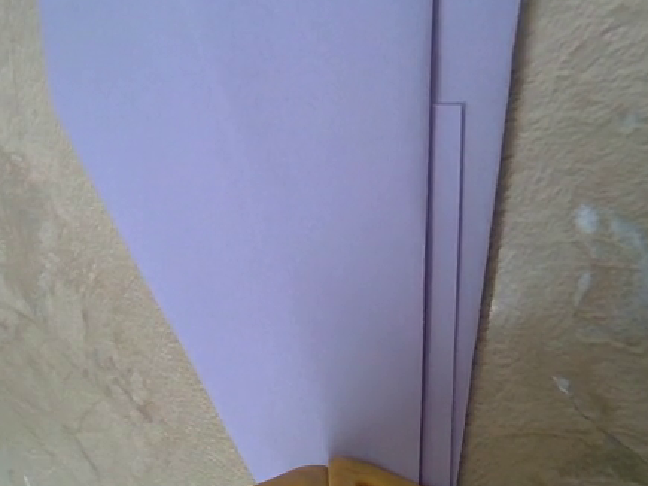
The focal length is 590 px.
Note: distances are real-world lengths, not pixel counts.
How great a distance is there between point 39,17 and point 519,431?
0.115 meters

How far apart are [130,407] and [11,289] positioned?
0.058 meters

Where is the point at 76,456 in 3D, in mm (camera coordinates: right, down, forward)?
(-70, 60, 162)

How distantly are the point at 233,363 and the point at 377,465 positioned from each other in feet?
0.106

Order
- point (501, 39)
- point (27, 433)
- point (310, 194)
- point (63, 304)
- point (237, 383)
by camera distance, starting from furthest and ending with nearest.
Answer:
point (27, 433), point (63, 304), point (237, 383), point (310, 194), point (501, 39)

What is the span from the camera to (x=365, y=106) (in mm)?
72

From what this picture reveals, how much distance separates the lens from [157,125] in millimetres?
101

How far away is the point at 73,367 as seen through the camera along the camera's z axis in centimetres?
14.9

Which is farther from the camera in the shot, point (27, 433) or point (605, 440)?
point (27, 433)

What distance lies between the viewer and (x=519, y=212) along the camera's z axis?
0.063m

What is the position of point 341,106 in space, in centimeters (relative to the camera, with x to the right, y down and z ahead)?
(0.2, -1.7, 7.4)

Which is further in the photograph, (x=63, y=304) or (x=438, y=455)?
(x=63, y=304)

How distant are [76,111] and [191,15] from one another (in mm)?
41

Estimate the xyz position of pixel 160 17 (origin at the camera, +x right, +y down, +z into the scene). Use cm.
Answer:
(-2.6, -3.5, 9.4)

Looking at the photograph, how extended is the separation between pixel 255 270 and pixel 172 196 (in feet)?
0.074

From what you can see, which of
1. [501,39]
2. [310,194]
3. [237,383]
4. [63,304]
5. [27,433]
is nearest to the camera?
[501,39]

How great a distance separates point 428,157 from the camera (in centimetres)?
6.8

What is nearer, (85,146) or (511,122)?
(511,122)

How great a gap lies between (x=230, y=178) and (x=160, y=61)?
23 mm

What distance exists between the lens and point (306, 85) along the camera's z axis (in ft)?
0.253

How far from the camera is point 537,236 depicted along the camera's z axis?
0.205ft

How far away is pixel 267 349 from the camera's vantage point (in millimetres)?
95

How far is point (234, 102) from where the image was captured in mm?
87
